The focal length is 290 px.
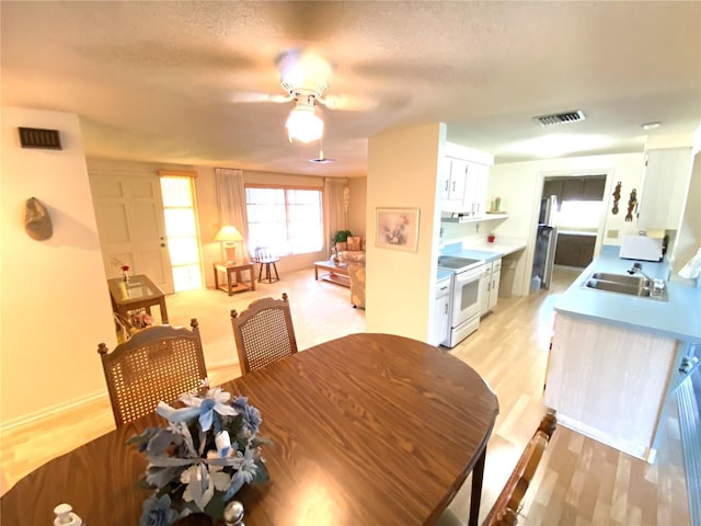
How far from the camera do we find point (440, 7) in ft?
3.14

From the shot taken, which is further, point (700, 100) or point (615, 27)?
point (700, 100)

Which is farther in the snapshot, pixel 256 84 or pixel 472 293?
pixel 472 293

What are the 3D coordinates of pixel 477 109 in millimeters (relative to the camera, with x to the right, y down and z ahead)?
(900, -1095, 2037)

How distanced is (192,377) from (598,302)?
8.66 ft

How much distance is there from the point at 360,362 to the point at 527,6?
5.11ft

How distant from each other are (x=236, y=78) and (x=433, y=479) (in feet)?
6.34

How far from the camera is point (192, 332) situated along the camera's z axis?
53.7 inches

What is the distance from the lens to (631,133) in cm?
275

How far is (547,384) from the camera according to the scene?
215 centimetres

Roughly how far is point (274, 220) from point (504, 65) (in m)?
5.67

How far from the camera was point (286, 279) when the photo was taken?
6.10 meters

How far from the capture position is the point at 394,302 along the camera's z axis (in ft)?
9.77

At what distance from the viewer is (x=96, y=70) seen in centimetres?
142

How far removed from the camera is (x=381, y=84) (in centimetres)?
160

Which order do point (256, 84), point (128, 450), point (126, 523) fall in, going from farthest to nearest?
point (256, 84)
point (128, 450)
point (126, 523)

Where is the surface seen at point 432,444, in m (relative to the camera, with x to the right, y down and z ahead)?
(0.28, 0.62, 0.97)

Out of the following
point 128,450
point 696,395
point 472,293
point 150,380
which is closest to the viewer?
point 128,450

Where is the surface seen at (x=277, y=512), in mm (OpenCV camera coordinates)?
(-192, 655, 753)

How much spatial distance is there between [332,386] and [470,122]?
2310 mm

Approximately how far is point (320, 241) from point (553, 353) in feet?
19.2

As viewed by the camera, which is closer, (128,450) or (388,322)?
(128,450)

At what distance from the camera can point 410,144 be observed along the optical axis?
103 inches
